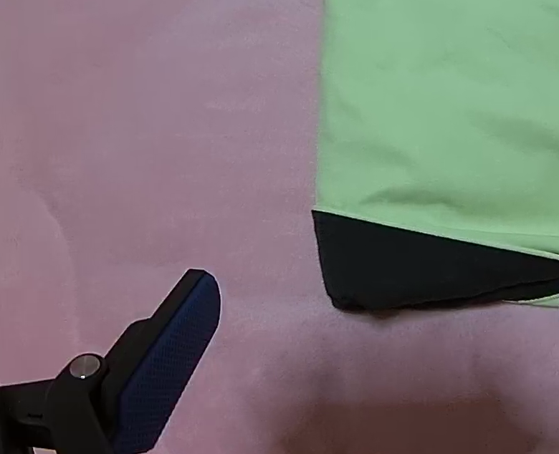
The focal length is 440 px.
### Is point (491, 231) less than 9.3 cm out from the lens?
No.

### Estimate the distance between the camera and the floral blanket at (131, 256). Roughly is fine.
No floral blanket in view.

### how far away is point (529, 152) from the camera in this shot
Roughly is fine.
21 cm.

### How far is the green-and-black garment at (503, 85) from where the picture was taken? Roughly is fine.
22 cm.

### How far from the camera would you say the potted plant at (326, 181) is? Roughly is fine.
Potted plant not found.

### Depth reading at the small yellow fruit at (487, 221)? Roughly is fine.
Small yellow fruit not found.

